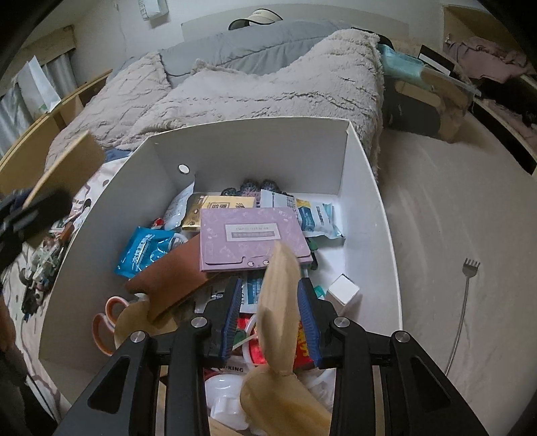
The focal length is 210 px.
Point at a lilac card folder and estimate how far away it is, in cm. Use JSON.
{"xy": [235, 238], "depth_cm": 17.2}
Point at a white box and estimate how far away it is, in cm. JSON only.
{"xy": [315, 158], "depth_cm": 23.6}
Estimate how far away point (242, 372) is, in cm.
13.8
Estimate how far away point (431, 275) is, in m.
0.202
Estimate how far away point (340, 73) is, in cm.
23.9
